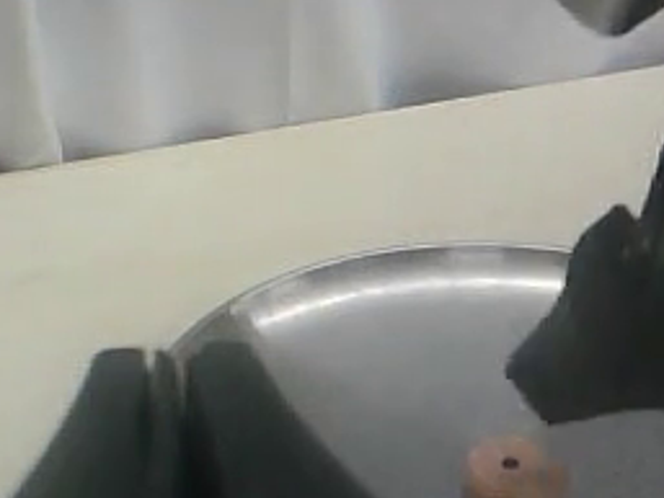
How far into the scene is the spot at column 282, row 194, counting from the camera? Tell me briefly.
Measured from the camera, the spot at column 282, row 194 is 25.4 in away.
What distance separates the spot at column 445, row 70 from the camera? Tell me briefly.
Measured from the camera, the spot at column 445, row 70 is 29.3 in away.
From where this photo was taken, how far away is the spot at column 585, row 197? Tell me briefly.
The camera sees the spot at column 585, row 197 at a depth of 24.9 in.
